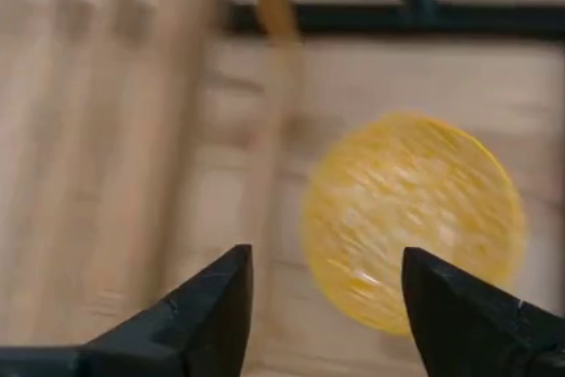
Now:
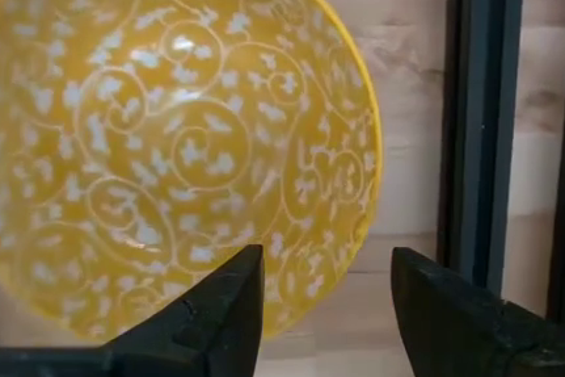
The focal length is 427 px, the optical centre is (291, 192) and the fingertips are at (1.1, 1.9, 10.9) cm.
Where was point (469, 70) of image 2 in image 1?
out of view
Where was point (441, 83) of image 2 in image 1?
[563, 213]
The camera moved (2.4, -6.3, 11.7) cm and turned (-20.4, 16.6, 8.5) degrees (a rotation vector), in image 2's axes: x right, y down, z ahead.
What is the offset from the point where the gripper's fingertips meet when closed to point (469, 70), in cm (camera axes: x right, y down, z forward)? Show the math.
In image 1: out of view, so can't triangulate
Depth by eye ≈ 16.3 cm
Right of the camera = (x - centre x) × depth / focal length = (469 - 291) × 16.3 / 427 = 6.8 cm
Down from the camera = (y - centre y) × depth / focal length = (70 - 192) × 16.3 / 427 = -4.7 cm
Offset = (right, down, depth) - fingertips = (6.8, -4.7, 16.3) - (1.1, 1.9, 10.9) = (5.7, -6.6, 5.4) cm
If I closed now, would that point be between the fingertips? no
